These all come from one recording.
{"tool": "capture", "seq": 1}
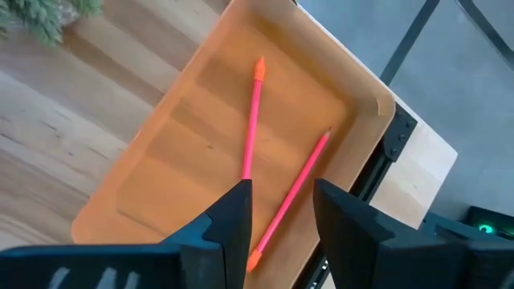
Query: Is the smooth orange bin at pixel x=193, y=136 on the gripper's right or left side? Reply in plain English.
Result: The smooth orange bin at pixel x=193, y=136 is positioned to the gripper's left.
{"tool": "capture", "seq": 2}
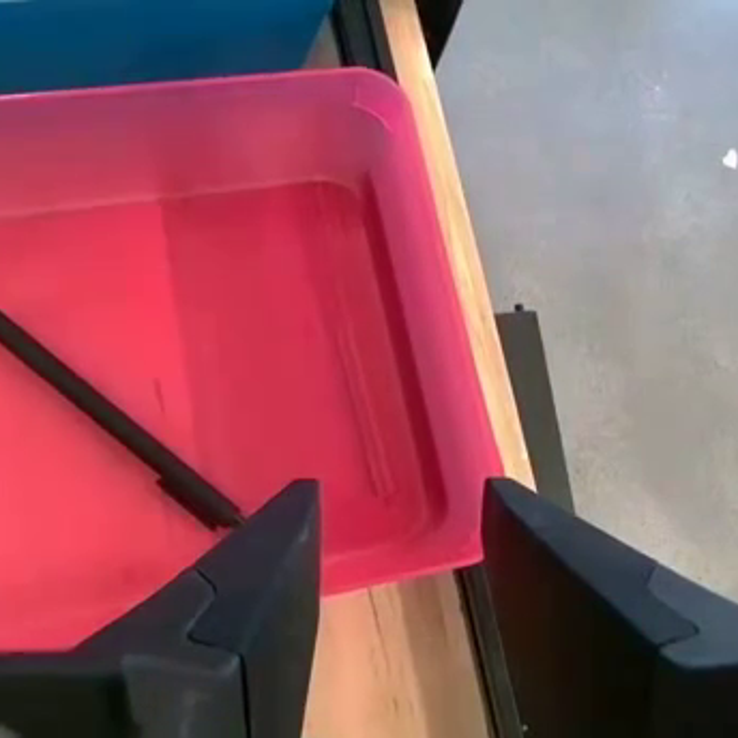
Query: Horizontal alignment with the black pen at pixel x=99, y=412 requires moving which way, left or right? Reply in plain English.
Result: In the photo, the black pen at pixel x=99, y=412 is found to the left of the gripper.
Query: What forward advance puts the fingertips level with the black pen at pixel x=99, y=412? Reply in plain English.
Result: The fingertips would draw level with the black pen at pixel x=99, y=412 after a forward move of 161 mm.
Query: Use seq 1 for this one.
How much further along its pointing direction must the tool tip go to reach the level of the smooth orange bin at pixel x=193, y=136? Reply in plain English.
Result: Projected onto the approach axis, the distance from the fingertips to the smooth orange bin at pixel x=193, y=136 comes to 159 mm.
